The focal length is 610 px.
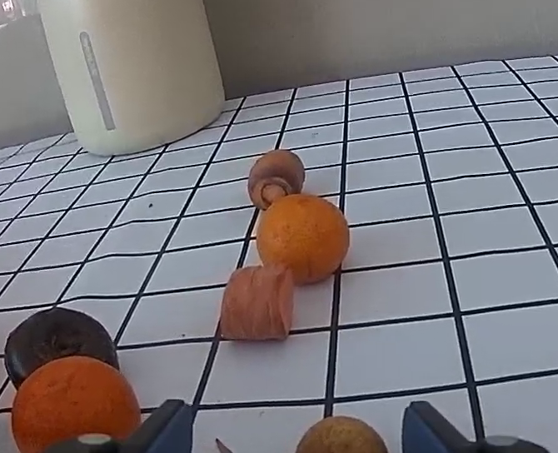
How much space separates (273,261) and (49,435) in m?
0.119

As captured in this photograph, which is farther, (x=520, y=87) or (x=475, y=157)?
(x=520, y=87)

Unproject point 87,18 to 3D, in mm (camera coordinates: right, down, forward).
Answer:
(-144, -158, 437)

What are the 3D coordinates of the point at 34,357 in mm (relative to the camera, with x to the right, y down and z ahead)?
(-90, 47, 212)

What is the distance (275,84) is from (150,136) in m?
0.158

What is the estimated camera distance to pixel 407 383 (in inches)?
7.86

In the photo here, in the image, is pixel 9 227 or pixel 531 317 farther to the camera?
pixel 9 227

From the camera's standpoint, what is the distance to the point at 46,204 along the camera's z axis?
0.433 meters

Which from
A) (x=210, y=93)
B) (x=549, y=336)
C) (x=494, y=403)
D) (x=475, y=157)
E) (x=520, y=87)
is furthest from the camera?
(x=210, y=93)

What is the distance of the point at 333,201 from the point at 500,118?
5.74 inches

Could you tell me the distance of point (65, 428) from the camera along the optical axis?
0.556ft

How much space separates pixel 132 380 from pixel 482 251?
0.156 m

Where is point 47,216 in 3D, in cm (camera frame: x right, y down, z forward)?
(-15.9, -0.9, 41.0)

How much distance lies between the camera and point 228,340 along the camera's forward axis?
0.242 m

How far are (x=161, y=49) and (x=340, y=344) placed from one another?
312 millimetres

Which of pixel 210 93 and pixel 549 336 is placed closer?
pixel 549 336

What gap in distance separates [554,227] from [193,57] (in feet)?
1.035

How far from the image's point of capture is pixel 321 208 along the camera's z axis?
0.259 metres

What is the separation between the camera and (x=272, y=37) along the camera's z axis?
566 mm

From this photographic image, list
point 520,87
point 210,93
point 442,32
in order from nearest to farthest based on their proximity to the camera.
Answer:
point 520,87, point 210,93, point 442,32

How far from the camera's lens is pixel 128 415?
7.14 inches

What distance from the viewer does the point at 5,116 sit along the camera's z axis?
2.092ft

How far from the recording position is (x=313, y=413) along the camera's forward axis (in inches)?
7.76
